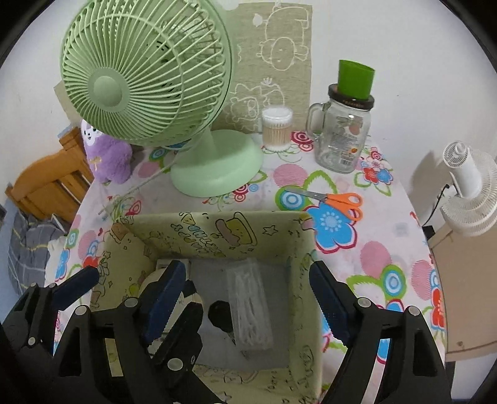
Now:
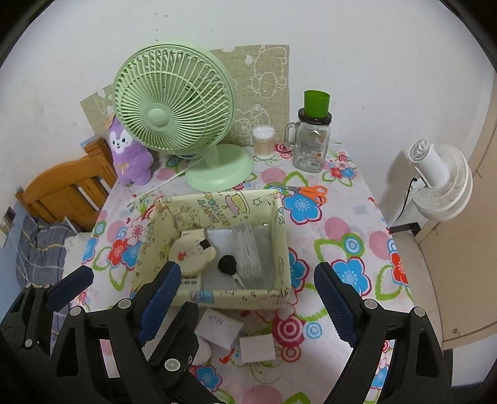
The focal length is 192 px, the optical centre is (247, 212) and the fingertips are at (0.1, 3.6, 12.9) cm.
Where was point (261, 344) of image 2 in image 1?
out of view
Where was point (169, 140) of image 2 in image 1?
[126, 126]
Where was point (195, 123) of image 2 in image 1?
[164, 100]
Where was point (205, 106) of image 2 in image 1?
[180, 70]
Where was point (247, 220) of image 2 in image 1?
[252, 253]
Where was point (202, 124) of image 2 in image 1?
[175, 101]
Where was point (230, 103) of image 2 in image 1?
[225, 68]
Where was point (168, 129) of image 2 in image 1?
[123, 109]
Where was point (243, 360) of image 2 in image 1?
out of view
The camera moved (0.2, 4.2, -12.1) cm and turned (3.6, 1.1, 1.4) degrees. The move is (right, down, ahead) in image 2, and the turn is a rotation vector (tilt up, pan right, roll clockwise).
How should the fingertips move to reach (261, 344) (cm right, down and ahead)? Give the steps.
In image 1: out of view, so can't triangulate
Depth by eye ≈ 20.9 cm
Right of the camera ≈ 1.9 cm
Down from the camera ≈ 17.3 cm
From the fingertips = (right, down, depth) - fingertips = (1.9, 17.3, 20.9) - (0.1, 3.6, 12.9) = (1.8, 13.7, 8.0) cm
Would the fingertips close on that exact spot? no
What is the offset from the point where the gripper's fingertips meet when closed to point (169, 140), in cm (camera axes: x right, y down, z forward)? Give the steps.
In image 1: (126, 126)
Lens distortion: too large to triangulate
Depth by eye ≈ 27.9 cm
Right of the camera ≈ -12.6 cm
Down from the camera ≈ -11.8 cm
From the fingertips = (right, down, depth) - fingertips = (-12.6, -11.8, 27.9) - (0.1, 3.6, 12.9) = (-12.7, -15.4, 15.0) cm
Would the fingertips close on that exact spot? no
